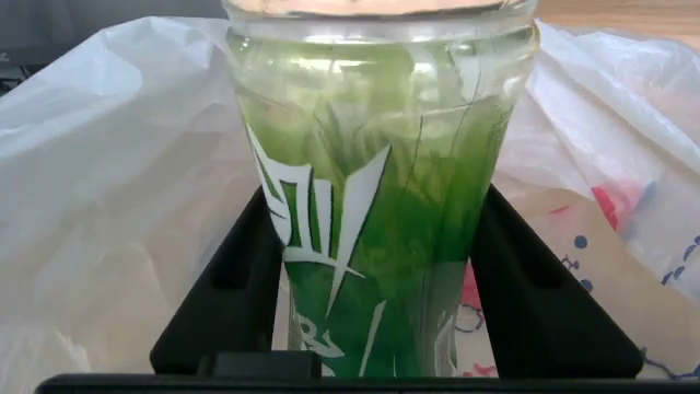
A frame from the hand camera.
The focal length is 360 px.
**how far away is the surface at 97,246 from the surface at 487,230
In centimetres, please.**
13.9

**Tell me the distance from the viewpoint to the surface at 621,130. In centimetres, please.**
15.9

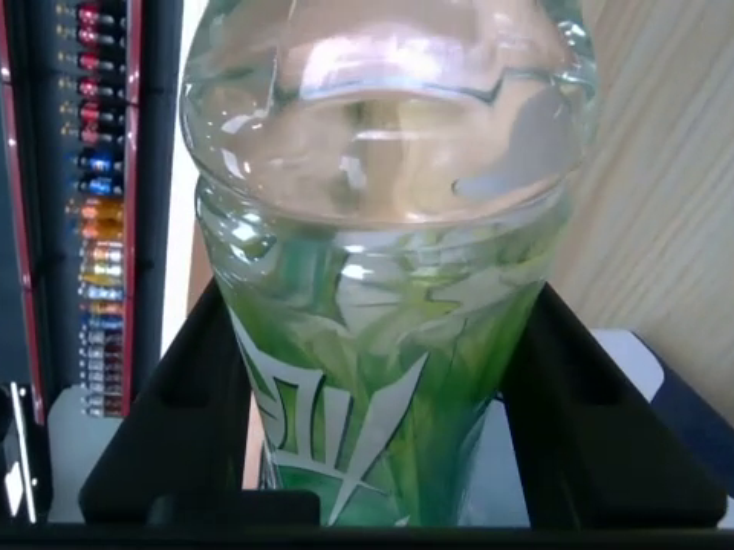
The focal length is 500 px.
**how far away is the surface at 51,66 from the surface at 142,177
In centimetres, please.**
38.5

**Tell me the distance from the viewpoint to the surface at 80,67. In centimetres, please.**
137.1

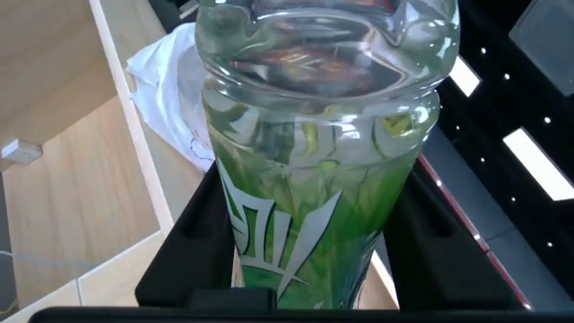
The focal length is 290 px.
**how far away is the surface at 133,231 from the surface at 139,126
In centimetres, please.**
70.8

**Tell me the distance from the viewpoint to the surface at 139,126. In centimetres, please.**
40.3

